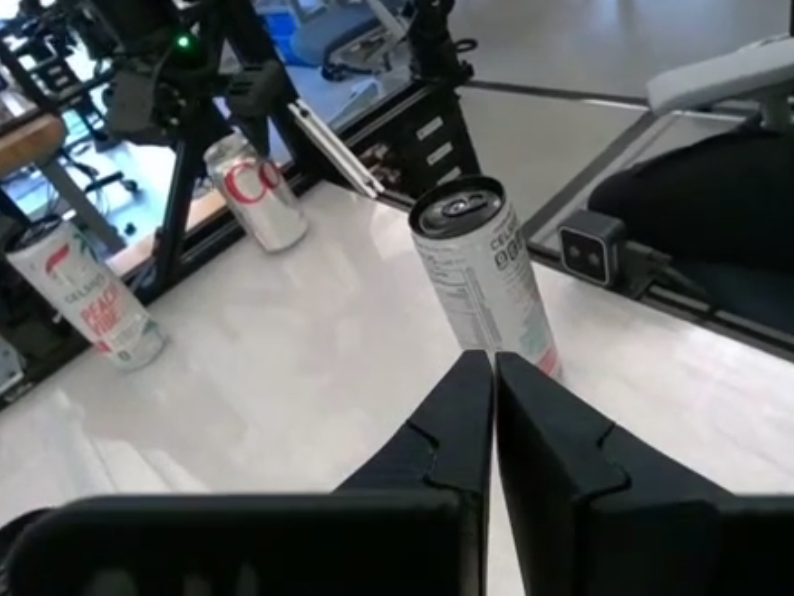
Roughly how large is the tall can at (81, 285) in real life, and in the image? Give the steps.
Actual size: about 16.3 cm
Endpoints: (28, 231), (154, 358)
Size in pixels = sqrt((154 - 28)^2 + (358 - 231)^2) = 179 px
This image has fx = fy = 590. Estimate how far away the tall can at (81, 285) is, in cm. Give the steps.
Depth = focal length * actual size / size in pixels = 590 * 16.3 / 179 = 53.7 cm
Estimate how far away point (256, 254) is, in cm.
68.3
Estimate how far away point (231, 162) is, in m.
0.594
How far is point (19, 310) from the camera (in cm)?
58.8
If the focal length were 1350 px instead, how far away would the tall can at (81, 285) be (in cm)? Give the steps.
Depth = focal length * actual size / size in pixels = 1350 * 16.3 / 179 = 122.9 cm
